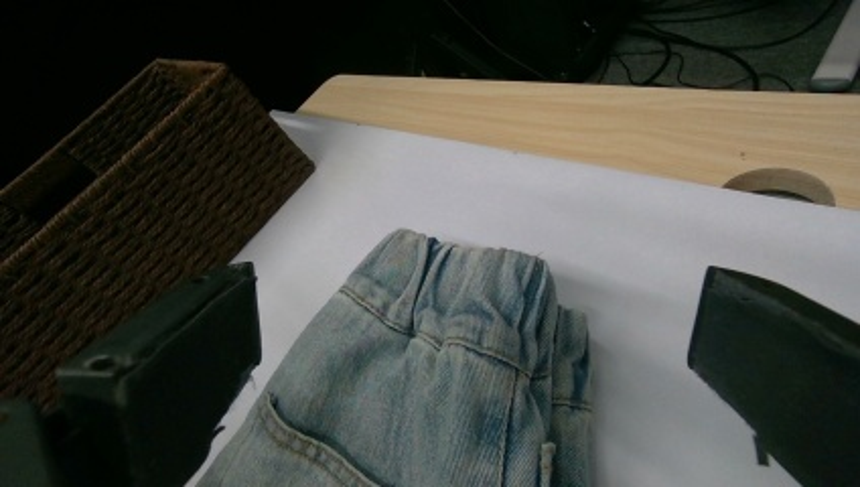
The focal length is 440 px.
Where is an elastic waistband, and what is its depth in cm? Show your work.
Pixel: (477, 270)
Opposite edges: (440, 346), (470, 248)
Span in pixels = sqrt((470 - 440)^2 + (346 - 248)^2) = 102 px
Physical span: about 4.4 cm
Depth = focal length * physical span / span in pixels = 440 * 4.4 / 102 = 19.0 cm
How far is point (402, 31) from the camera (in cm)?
145.3
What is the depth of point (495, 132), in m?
0.375
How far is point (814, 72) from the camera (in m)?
1.037
